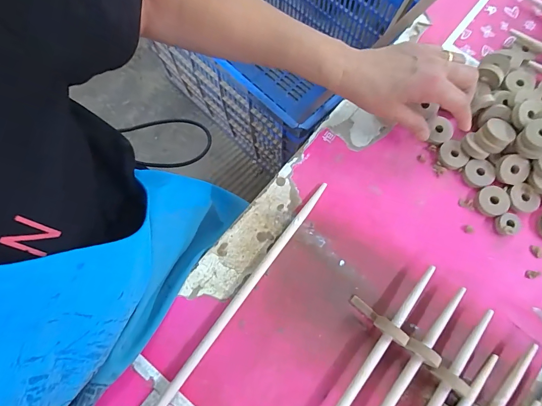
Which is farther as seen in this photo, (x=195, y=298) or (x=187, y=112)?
(x=187, y=112)

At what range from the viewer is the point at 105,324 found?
26.1 centimetres

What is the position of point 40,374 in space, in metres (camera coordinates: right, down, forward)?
(-0.145, 0.108, 0.214)

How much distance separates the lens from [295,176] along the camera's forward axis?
404 mm

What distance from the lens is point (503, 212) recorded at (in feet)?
1.246

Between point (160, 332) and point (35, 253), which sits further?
point (160, 332)

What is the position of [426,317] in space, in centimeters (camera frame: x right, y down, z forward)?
(16.6, 12.2, 35.6)

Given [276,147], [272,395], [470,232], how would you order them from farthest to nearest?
[276,147], [470,232], [272,395]

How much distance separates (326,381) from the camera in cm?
34.0

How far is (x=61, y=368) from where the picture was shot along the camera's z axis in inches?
9.50

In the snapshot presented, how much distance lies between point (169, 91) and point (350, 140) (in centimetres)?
94.3

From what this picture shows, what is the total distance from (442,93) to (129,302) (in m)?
0.351

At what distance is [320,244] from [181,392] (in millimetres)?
209

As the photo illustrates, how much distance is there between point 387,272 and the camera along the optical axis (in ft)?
1.219

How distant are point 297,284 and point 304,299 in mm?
18

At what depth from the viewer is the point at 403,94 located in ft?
1.097

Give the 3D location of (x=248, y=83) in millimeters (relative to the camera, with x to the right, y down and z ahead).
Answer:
(-48, -257, 729)

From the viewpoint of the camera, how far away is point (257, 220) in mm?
389

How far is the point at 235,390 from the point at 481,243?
0.312m

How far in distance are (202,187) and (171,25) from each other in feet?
0.664

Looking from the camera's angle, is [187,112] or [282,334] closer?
[282,334]

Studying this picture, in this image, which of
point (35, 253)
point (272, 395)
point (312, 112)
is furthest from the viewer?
point (312, 112)

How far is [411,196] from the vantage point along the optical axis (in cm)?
39.3
